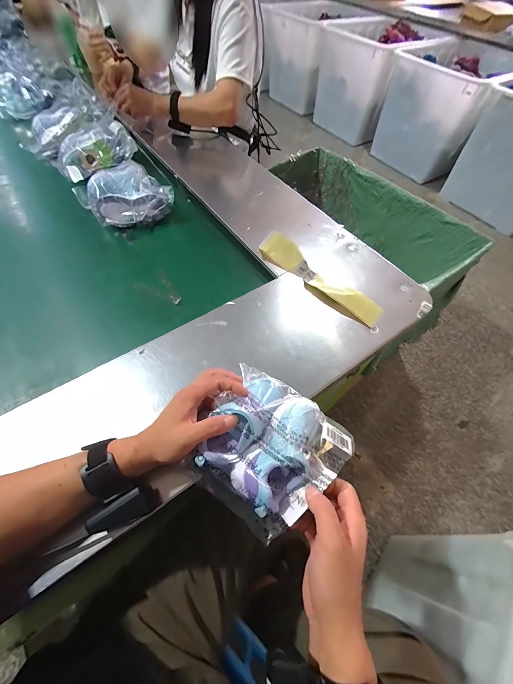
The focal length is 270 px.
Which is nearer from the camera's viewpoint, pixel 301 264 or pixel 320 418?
pixel 320 418

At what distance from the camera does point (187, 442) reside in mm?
310

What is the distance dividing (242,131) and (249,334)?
1.048 meters

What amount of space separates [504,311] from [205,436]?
1.873 metres

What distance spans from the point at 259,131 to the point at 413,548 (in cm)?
158.7

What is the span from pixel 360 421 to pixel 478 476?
45.9cm

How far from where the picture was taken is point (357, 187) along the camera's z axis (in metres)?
1.078

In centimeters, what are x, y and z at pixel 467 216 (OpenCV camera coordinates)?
(154.7, -92.0, 197.5)

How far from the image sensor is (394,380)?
1.243 meters

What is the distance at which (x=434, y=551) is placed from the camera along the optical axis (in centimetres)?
65.0

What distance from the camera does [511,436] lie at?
112.8 cm

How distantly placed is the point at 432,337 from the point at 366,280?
1.044m

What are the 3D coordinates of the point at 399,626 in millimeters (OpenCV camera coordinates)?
(235, 470, 444)

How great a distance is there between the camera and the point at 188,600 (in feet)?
1.280

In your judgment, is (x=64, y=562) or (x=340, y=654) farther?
(x=64, y=562)

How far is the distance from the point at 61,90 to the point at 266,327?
4.287 feet

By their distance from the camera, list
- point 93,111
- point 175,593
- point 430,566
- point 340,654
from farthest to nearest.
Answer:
point 93,111
point 430,566
point 175,593
point 340,654

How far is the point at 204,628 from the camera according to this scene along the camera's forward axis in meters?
0.384

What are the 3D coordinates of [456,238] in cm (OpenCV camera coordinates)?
(66.5, -34.6, 89.6)

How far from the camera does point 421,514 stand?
975mm

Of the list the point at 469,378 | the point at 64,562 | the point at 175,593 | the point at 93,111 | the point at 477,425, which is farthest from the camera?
the point at 469,378

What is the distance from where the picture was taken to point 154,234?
67.8 centimetres
